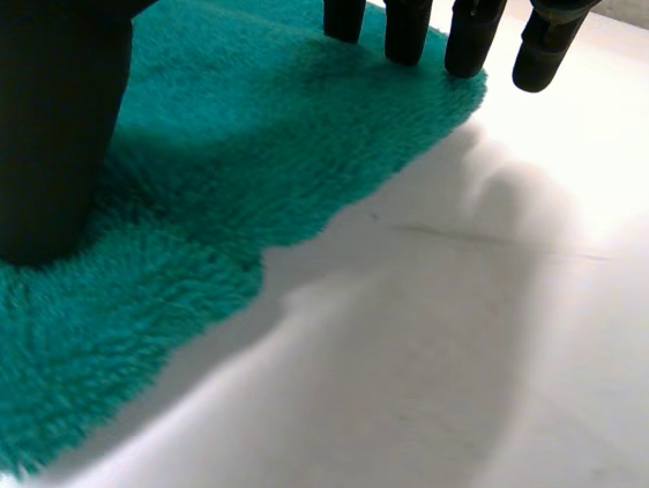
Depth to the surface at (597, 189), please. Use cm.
20.1

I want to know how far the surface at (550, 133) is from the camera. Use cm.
23.6

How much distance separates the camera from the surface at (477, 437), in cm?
10.9

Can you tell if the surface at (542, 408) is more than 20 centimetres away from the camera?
No

